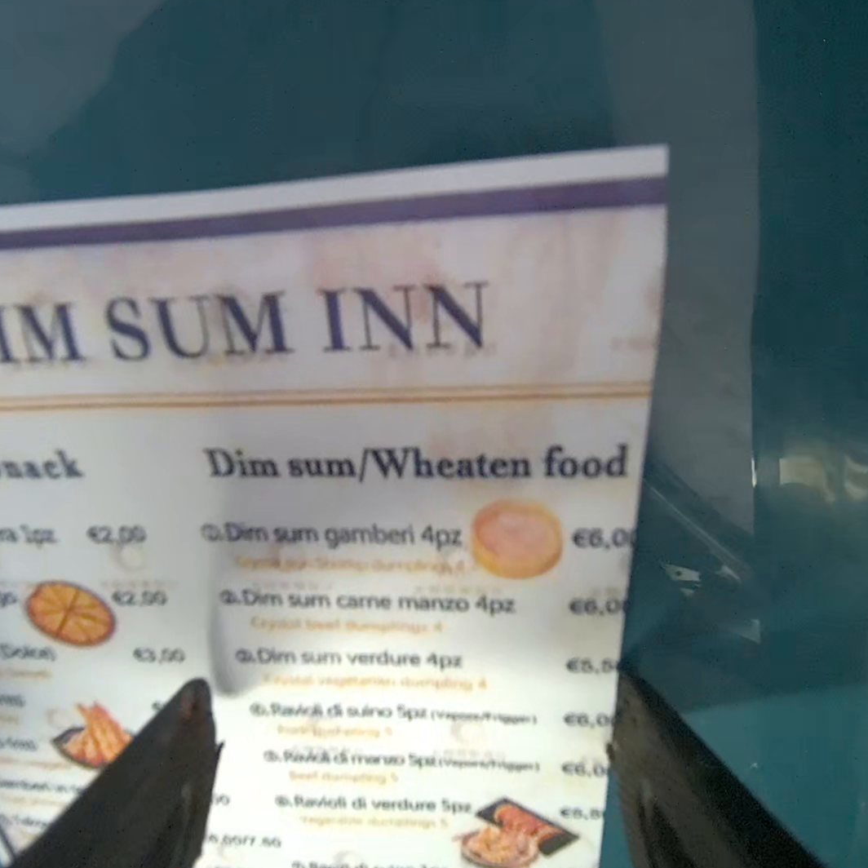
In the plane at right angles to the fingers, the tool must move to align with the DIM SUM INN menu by 25 millimeters left and 48 millimeters up.
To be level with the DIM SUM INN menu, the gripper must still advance 6 millimeters.
